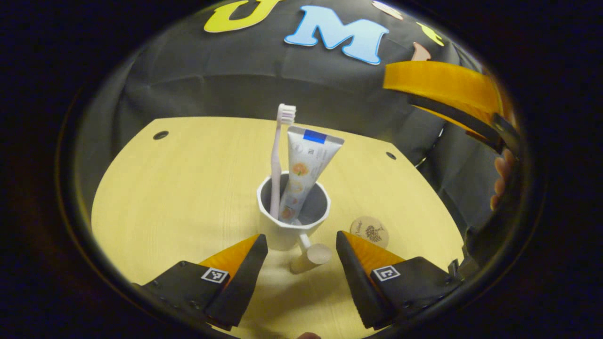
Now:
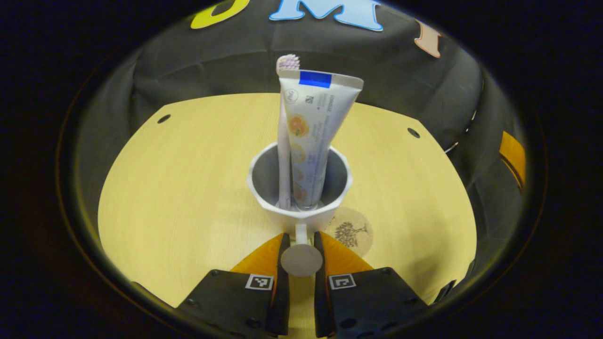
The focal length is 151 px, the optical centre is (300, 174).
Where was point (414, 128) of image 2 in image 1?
[391, 152]
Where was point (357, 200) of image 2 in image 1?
[369, 209]
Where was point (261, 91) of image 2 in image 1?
[260, 116]
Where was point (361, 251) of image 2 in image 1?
[383, 245]
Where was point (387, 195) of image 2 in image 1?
[385, 203]
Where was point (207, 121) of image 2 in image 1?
[218, 144]
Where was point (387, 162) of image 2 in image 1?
[378, 180]
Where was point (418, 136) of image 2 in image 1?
[394, 158]
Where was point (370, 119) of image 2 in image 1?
[358, 146]
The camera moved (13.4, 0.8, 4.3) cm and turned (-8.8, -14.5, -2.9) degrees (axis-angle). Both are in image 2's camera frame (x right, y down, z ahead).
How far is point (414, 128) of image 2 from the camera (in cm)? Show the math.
Match in image 1: (391, 152)
Lens distortion: too large to triangulate
Estimated depth ~ 40.8 cm
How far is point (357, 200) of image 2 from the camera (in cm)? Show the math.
Match in image 1: (369, 209)
Lens distortion: too large to triangulate
Estimated depth ~ 22.7 cm
